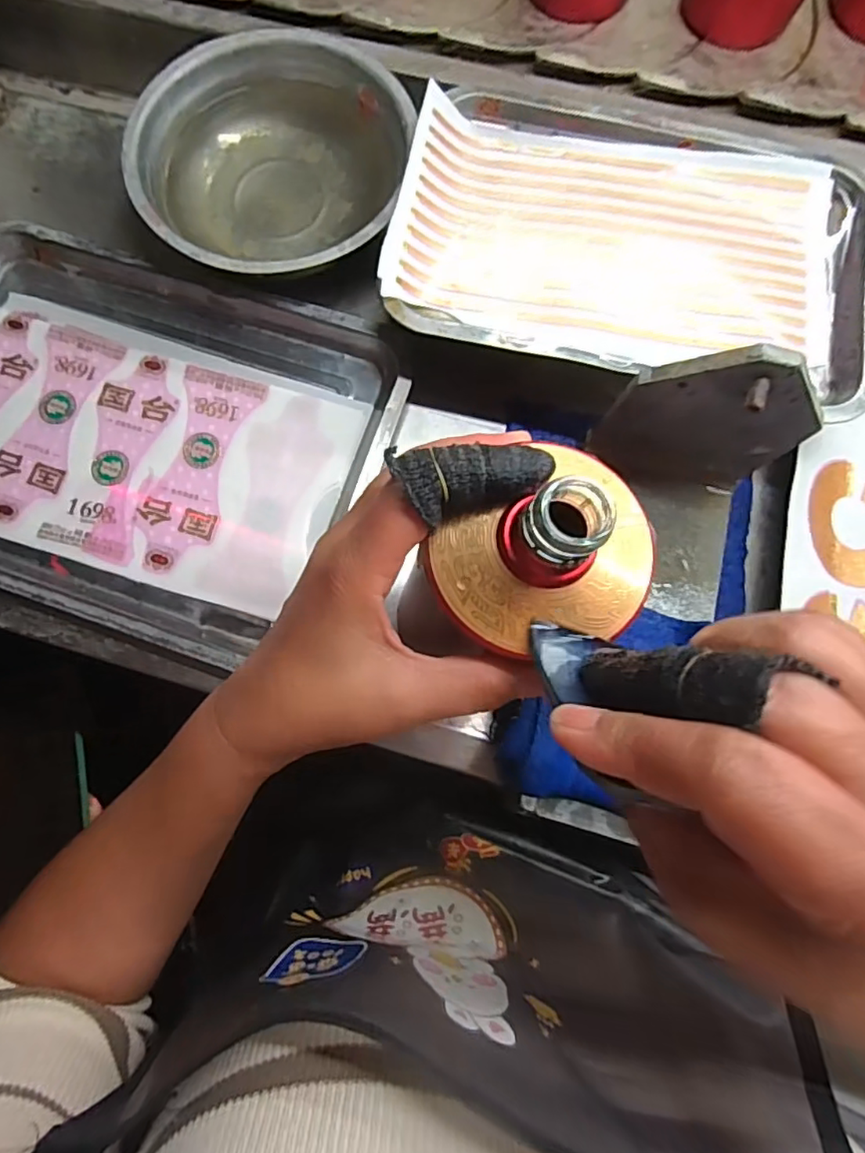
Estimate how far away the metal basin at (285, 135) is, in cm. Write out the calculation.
Opposite edges: (122, 150), (410, 150)
Real size ≈ 20.5 cm
Apparent size = 410 - 122 = 288 px
Focal length ≈ 570 px
Depth = focal length * real size / apparent size = 570 * 20.5 / 288 = 40.6 cm
